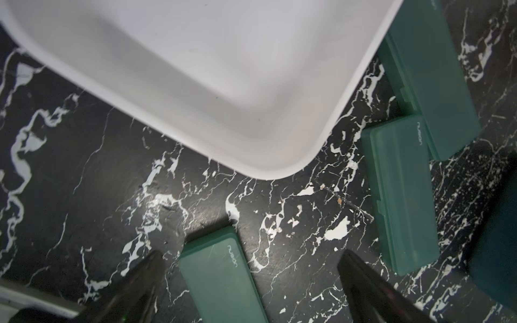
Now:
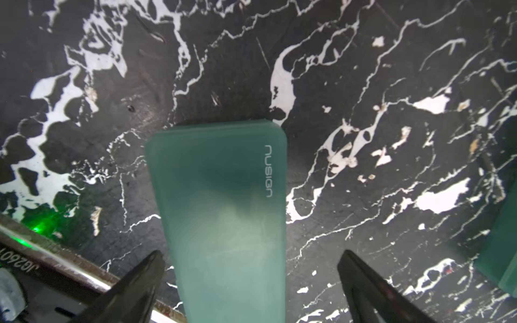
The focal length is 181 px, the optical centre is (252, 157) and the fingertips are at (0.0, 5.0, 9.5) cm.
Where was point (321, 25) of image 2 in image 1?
[240, 181]
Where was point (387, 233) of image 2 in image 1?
[317, 259]
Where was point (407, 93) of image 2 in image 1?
[291, 191]
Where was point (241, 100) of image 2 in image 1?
[215, 222]
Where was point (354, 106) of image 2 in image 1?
[268, 205]
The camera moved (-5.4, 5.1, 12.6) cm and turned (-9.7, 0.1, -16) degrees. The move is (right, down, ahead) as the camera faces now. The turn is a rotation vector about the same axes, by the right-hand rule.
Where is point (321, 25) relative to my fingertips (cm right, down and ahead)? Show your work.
Same point in image 1: (240, 181)
Lens distortion: small, but non-square pixels can throw off triangulation
Depth by eye: about 9.5 cm
Right of the camera: about 3.7 cm
Down from the camera: about -6.6 cm
From the fingertips = (right, down, depth) - fingertips = (3.7, -6.6, 9.5) - (0.0, 5.0, 9.5) = (3.7, -11.6, 0.0) cm
Would the fingertips close on that exact spot? no
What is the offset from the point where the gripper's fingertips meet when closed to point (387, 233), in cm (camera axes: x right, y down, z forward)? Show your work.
Same point in image 1: (317, 259)
Lens distortion: small
With the camera's turn undone = (317, 259) rotated by (9.7, -0.1, 16) degrees = (287, 234)
Disparity in x = 287 - 387 = -100 px
Pixels from centre = 287 - 252 = 35 px
Depth = (focal length * move right - pixels from centre * move ahead) / disparity = (181 * (-5.4) - 35 * 12.6) / (-100) = (-977.4 - 441) / (-100) = -1418.4 / (-100) = 14.2 cm
Right of the camera: about 10.7 cm
Down from the camera: about 5.6 cm
From the fingertips = (right, down, depth) - fingertips = (10.7, 5.6, 14.2) - (0.0, 5.0, 9.5) = (10.7, 0.6, 4.7) cm
Would the fingertips close on that exact spot? no
